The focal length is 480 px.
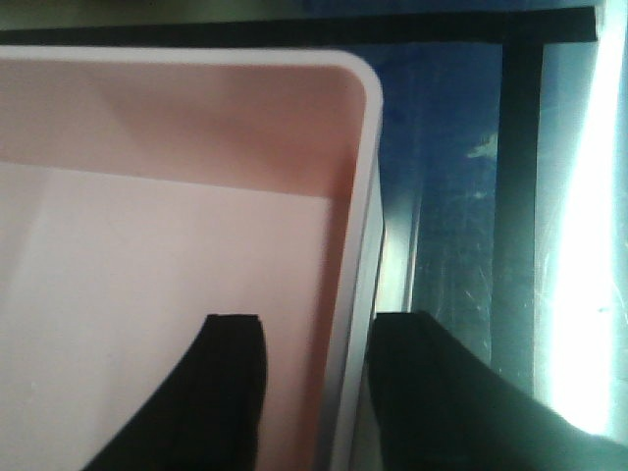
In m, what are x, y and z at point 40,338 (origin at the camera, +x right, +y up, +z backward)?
(-0.132, -0.058, -0.240)

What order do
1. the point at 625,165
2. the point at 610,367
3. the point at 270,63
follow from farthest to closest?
the point at 625,165 → the point at 610,367 → the point at 270,63

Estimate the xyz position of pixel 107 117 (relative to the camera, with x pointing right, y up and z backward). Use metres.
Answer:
(-0.079, 0.040, -0.190)

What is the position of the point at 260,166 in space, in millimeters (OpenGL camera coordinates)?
(-22, 23, -207)

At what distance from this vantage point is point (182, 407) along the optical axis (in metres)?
0.075

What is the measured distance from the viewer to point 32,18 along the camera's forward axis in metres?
0.318

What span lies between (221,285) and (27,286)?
0.106 meters

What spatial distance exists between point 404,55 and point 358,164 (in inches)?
5.92

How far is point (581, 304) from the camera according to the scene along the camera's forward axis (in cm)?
19.7

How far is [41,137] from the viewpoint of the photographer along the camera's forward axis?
22.6 cm

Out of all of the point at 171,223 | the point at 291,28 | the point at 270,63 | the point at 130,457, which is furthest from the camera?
the point at 291,28

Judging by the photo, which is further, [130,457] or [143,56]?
[143,56]

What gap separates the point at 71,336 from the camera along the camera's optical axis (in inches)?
9.29

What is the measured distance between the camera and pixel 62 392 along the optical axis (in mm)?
228

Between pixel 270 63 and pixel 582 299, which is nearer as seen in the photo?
pixel 270 63

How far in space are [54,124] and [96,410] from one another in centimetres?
12.8

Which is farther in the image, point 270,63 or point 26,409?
point 26,409

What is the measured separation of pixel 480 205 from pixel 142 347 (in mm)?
167

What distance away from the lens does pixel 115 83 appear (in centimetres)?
16.2

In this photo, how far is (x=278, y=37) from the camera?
10.63 inches

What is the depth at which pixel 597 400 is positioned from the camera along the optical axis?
18.6cm

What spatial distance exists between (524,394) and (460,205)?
143mm
